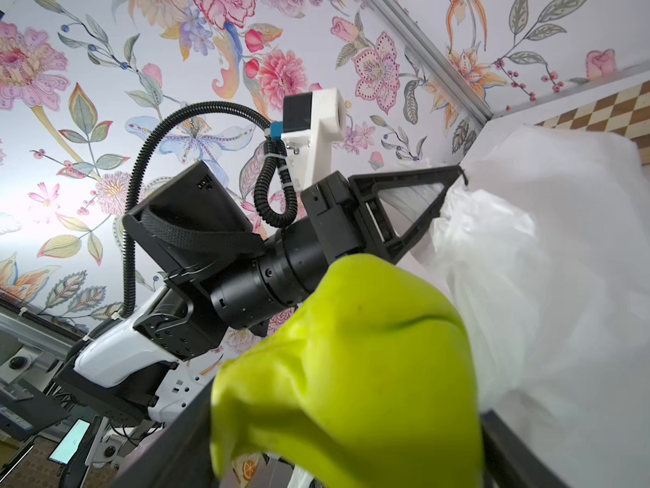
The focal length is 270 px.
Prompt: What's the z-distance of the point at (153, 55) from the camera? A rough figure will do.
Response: 0.58 m

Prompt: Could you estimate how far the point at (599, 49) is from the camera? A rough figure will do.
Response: 0.46 m

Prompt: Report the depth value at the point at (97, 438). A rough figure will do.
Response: 0.33 m

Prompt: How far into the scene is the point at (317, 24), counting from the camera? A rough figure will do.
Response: 0.64 m

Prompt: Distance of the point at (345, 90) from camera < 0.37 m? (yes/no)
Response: No

